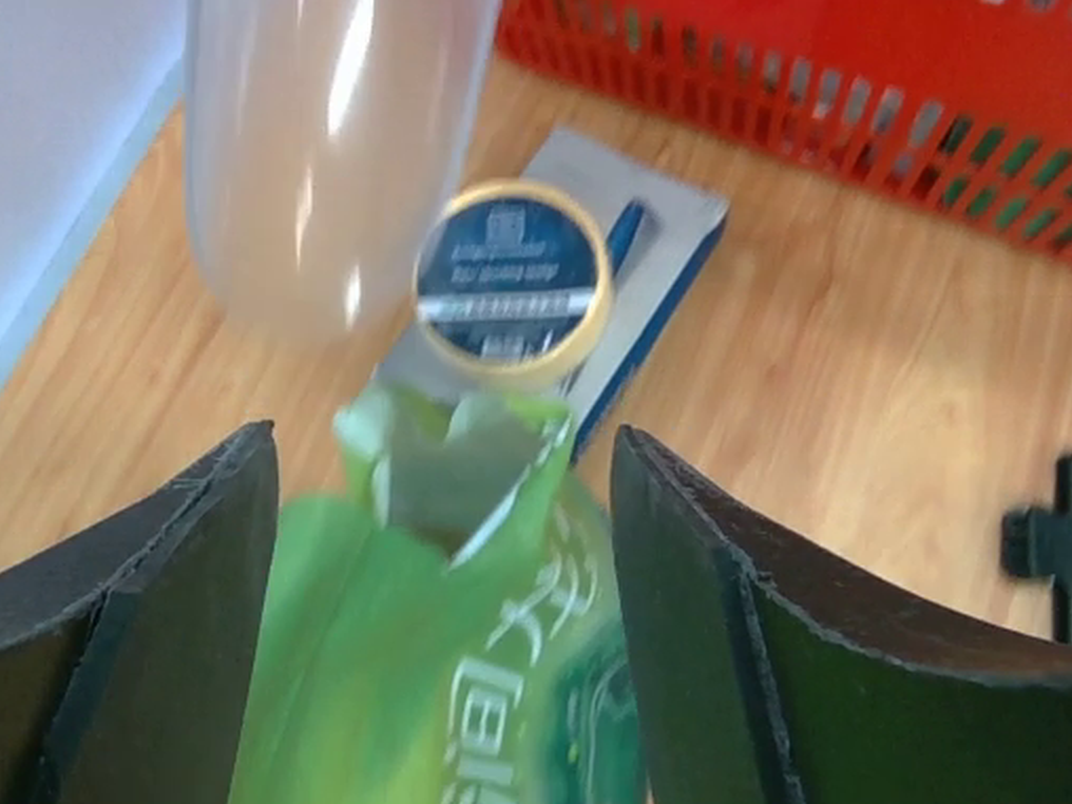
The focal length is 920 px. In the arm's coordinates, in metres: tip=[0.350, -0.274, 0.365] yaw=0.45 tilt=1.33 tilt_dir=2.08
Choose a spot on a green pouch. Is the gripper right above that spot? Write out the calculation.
Green pouch: at (437, 724)
Where the gripper would land: (566, 598)
Offset right in the image ≈ -0.037 m
Offset up in the image ≈ -0.039 m
Image right, in the arm's axes = (cos(yaw), sin(yaw)) = (cos(0.45), sin(0.45)) = (0.900, 0.435)
Image up, in the arm's axes = (-sin(yaw), cos(yaw)) = (-0.435, 0.900)
Move = offset right × image right + offset up × image up = -0.037 × (0.900, 0.435) + (-0.039) × (-0.435, 0.900) = (-0.016, -0.051) m
New position = tip + move = (0.350, -0.274) + (-0.016, -0.051) = (0.334, -0.325) m
Length of the move = √((-0.016)² + (-0.051)²) = 0.053 m
Lined up (within 0.02 m)? 0.053 ≥ 0.02, so no
